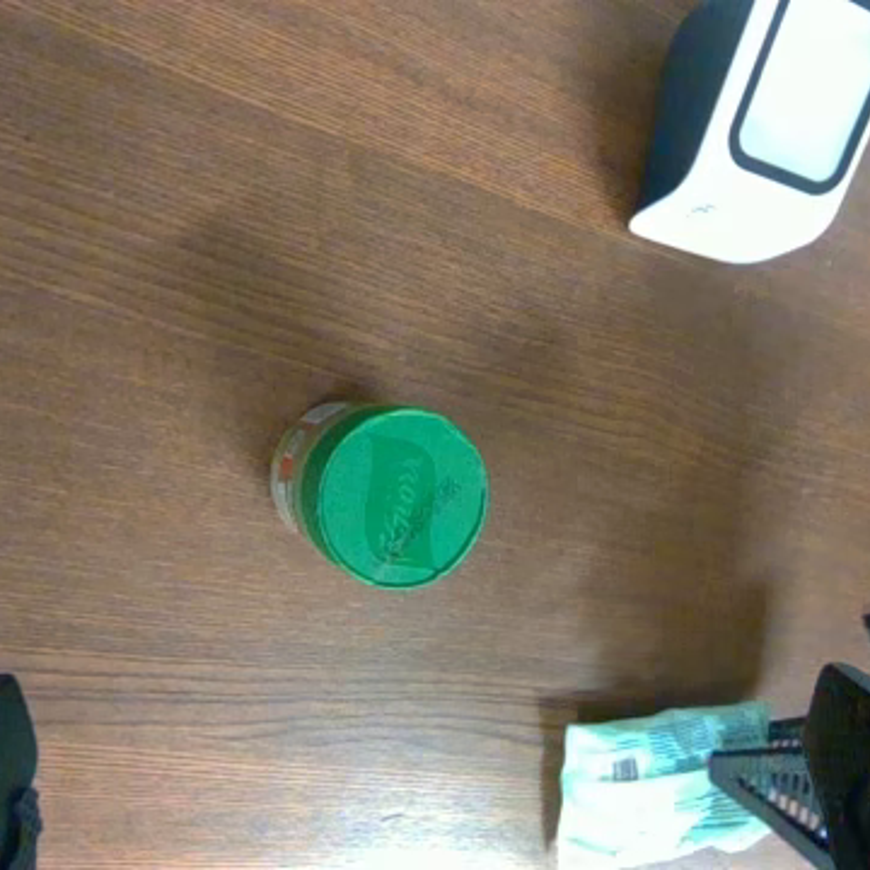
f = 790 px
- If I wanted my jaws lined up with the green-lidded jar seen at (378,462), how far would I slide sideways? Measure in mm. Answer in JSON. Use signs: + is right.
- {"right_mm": -17}
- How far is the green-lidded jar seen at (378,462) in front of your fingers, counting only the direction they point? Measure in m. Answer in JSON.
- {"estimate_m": 0.17}
